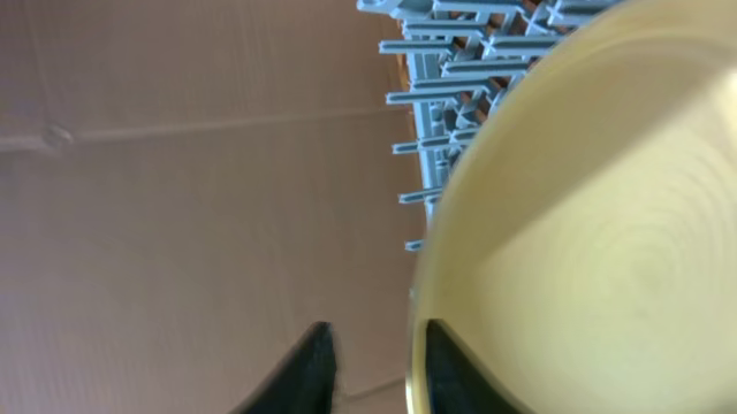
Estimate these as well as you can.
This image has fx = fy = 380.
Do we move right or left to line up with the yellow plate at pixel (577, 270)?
right
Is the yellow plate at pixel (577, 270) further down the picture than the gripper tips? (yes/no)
no
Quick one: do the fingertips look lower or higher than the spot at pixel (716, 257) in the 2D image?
lower
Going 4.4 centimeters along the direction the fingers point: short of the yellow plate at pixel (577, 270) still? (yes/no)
no
